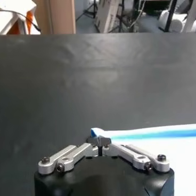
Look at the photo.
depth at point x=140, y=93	31.0 centimetres
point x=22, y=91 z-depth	30.2 centimetres
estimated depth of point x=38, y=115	26.1 centimetres
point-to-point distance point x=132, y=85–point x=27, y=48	27.5 centimetres
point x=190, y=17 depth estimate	158.7 centimetres
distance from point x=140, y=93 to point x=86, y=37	26.1 centimetres
